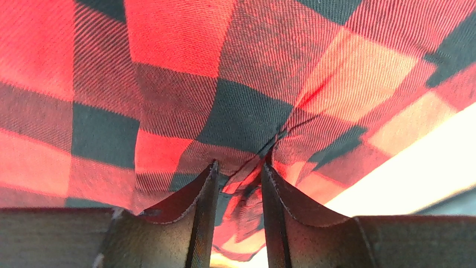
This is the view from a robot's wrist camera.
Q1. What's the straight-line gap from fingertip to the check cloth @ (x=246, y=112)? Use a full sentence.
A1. From the fingertips, the distance to the check cloth @ (x=246, y=112) comes to 3.9 centimetres.

